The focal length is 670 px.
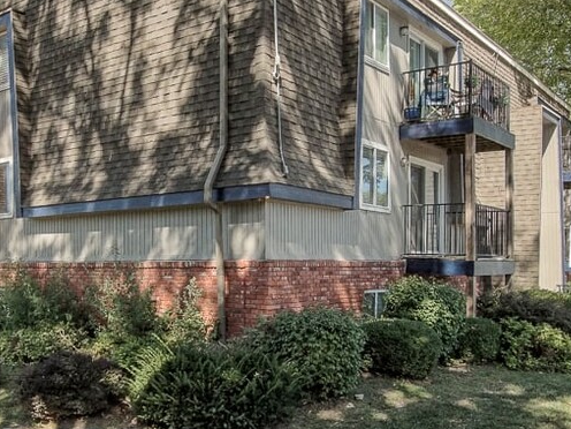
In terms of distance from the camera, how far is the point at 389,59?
1441cm

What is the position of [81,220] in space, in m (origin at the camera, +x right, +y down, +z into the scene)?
(-4.05, 0.13, 13.01)

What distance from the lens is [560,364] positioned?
41.8ft

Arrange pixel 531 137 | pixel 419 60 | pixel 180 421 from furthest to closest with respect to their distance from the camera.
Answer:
pixel 531 137
pixel 419 60
pixel 180 421

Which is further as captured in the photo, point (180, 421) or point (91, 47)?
point (91, 47)

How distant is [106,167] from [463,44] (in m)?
10.5

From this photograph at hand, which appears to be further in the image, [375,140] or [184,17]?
[375,140]

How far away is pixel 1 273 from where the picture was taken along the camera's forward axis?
1441 centimetres

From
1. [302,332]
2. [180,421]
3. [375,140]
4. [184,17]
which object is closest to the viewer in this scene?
[180,421]

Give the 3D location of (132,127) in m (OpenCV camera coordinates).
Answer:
(-2.81, -1.60, 12.07)

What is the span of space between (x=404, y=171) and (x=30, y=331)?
841 centimetres

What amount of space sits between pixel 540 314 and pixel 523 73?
10.6 meters

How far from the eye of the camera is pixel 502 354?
13128 mm

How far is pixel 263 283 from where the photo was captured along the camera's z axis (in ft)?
34.5

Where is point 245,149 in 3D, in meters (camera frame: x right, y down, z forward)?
(-0.64, -1.03, 10.55)

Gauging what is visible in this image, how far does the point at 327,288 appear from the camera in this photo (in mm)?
11960

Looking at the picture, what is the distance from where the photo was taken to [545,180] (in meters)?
21.6

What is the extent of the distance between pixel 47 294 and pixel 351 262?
583 centimetres

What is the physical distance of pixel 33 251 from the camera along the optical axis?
45.3 ft

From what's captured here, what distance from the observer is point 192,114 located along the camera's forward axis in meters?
11.3

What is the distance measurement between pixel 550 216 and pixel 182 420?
16.0 meters

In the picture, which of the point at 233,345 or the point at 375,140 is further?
the point at 375,140

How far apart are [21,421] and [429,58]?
12.5 m
